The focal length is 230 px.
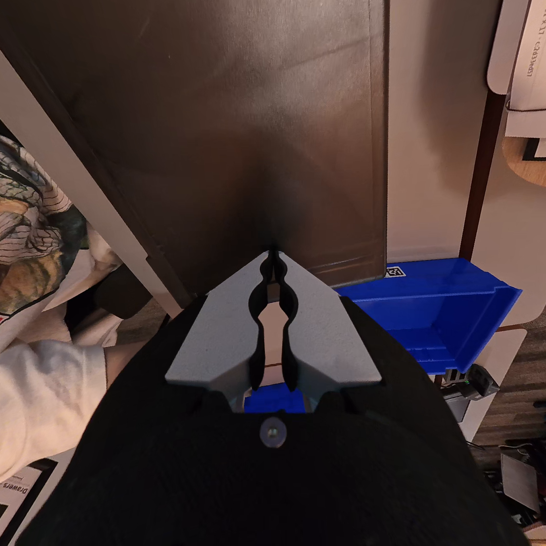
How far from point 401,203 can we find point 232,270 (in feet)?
1.011

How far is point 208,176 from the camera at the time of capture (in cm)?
12.6

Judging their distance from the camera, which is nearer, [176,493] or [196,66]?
[176,493]

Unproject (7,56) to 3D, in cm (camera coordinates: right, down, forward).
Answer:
(-11.5, -9.4, 9.9)

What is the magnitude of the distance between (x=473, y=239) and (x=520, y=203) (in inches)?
2.82

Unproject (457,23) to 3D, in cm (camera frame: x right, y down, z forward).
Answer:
(18.9, -25.6, 23.5)

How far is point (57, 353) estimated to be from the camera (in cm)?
32.8

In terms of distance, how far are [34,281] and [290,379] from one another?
0.460 m

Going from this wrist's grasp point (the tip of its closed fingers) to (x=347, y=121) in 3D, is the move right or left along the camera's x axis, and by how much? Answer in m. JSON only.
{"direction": "right", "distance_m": 0.036}

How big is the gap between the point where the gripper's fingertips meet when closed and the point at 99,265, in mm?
553

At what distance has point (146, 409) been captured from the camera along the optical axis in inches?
2.26

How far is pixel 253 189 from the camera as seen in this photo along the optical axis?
130 mm

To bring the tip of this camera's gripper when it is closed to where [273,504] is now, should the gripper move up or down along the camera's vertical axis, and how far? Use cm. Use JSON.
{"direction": "down", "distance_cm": 5.5}

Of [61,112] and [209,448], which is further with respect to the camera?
[61,112]

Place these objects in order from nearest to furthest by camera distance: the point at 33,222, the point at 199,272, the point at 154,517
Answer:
the point at 154,517 < the point at 199,272 < the point at 33,222

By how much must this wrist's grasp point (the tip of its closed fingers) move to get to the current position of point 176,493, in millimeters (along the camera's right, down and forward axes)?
(-17, 54, -111)

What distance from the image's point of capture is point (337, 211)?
0.138m

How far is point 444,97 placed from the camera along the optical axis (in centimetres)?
27.1

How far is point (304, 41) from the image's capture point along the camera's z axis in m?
0.094

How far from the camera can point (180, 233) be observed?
0.147 metres

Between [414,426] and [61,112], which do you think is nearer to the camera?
[414,426]

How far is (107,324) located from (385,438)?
29.63 inches

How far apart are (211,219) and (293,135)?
6.6 cm

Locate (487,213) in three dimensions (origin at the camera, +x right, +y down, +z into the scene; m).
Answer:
(0.330, -0.092, 0.352)

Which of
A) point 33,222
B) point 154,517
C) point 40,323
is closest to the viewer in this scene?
point 154,517

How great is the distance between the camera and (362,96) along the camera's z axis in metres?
0.105

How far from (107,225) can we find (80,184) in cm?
6.8
